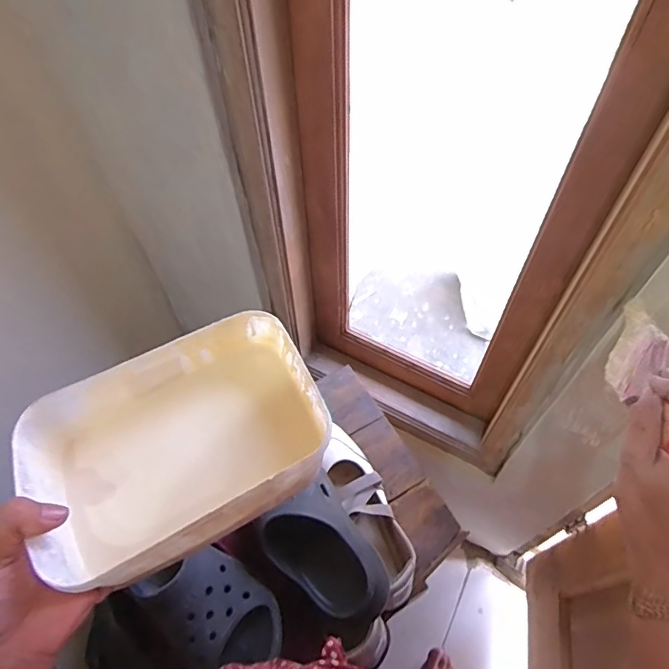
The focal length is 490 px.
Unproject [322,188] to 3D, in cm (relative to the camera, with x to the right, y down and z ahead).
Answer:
(-1.7, -21.2, 70.2)

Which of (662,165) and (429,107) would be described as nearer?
(662,165)

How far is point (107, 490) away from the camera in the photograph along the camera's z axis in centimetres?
37.2

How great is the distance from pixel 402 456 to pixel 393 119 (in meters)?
1.130

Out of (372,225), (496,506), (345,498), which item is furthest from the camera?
(372,225)

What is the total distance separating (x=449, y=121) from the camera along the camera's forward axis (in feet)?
4.835

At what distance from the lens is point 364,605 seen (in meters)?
0.535

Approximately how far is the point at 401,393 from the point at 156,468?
0.641 metres

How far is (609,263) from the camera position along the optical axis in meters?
0.453

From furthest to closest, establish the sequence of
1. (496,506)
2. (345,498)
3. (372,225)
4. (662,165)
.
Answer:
(372,225) > (496,506) > (345,498) > (662,165)

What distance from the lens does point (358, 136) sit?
4.957 ft

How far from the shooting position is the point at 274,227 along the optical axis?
68.0 cm

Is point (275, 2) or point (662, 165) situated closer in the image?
point (662, 165)

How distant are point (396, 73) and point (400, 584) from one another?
1.345m

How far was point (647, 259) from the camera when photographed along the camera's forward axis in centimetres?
42.7

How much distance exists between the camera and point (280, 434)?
38.7 centimetres

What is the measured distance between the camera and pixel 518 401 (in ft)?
2.239

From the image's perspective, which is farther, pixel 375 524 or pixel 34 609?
pixel 375 524

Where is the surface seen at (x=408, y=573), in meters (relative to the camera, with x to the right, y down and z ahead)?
(0.090, 0.288, 0.597)

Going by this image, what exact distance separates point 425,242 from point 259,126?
3.647ft

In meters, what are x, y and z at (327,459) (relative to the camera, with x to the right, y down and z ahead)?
(-0.009, 0.168, 0.668)

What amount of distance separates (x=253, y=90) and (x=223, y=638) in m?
0.579

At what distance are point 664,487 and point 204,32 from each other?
22.45 inches
